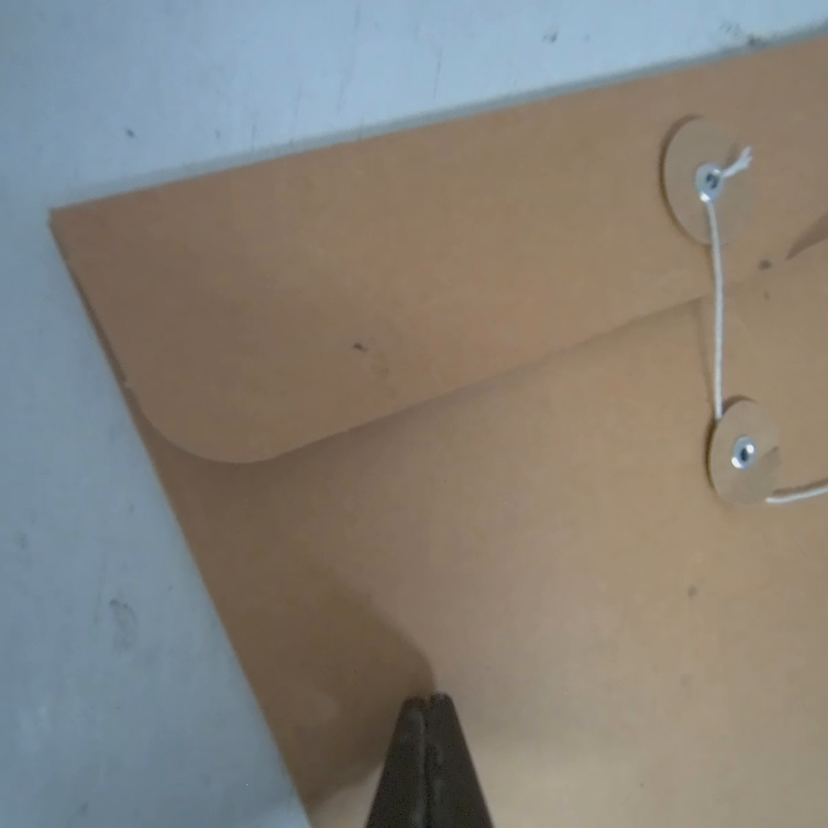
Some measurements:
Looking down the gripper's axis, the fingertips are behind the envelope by 0.02 metres.
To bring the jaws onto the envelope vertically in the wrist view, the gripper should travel 0.07 metres up.
